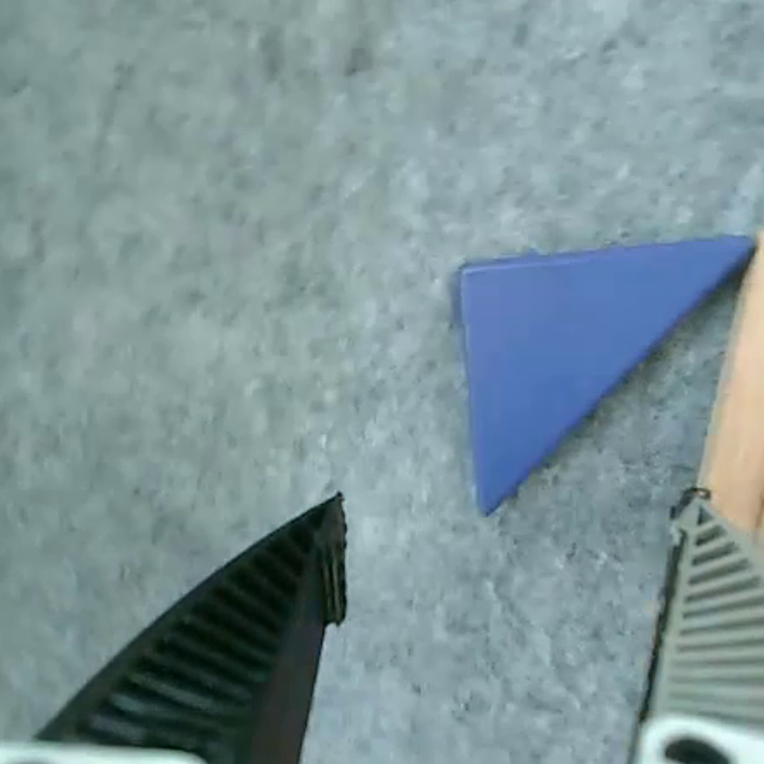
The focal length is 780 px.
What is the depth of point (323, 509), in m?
0.13
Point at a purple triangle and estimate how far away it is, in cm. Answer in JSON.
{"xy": [556, 325], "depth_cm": 13.3}
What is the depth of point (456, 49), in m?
0.14
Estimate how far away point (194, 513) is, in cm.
17.5
